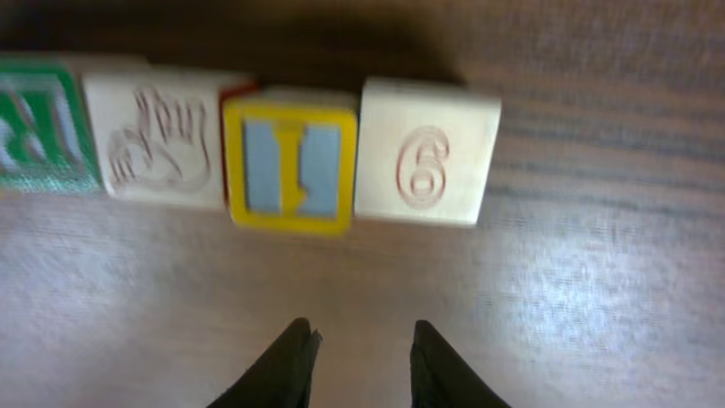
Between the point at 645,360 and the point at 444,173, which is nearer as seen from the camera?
the point at 444,173

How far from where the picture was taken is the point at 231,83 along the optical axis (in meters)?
0.087

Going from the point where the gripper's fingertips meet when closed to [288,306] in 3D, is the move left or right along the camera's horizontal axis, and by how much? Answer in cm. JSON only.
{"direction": "left", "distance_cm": 2.7}

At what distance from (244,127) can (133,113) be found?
2.6 centimetres

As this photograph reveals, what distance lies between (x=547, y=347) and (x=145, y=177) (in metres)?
0.148

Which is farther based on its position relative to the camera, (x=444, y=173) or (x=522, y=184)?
(x=522, y=184)

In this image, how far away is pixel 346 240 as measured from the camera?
0.419 ft

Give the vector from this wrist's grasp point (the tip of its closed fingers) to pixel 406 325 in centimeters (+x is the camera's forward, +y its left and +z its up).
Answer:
(4.5, -1.8, -1.2)

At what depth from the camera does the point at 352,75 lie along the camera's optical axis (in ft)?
0.349

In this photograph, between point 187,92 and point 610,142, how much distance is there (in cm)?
11.7

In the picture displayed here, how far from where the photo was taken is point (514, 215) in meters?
0.120

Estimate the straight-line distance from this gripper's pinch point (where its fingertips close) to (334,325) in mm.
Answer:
50

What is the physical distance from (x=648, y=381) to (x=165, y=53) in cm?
20.9

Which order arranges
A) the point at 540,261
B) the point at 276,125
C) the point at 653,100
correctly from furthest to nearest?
the point at 540,261, the point at 653,100, the point at 276,125

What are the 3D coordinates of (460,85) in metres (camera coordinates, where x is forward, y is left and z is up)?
(0.106, -0.029, 0.034)

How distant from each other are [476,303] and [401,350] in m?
0.036

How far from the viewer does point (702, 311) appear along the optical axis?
0.428 ft

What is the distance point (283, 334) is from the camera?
0.082 metres

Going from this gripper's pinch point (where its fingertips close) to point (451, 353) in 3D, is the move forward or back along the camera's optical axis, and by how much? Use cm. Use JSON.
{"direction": "back", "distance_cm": 2.1}

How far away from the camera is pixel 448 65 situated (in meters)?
0.104

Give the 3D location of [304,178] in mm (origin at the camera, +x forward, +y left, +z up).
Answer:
(87, 13, 6)

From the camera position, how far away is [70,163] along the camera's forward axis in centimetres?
8.8

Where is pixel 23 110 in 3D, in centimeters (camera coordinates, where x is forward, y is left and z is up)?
(8.4, 7.7, 2.1)

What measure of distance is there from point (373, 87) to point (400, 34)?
30 mm

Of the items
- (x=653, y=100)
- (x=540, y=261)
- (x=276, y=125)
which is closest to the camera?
(x=276, y=125)

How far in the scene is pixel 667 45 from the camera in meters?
0.099

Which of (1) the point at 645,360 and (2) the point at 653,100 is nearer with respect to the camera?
(2) the point at 653,100
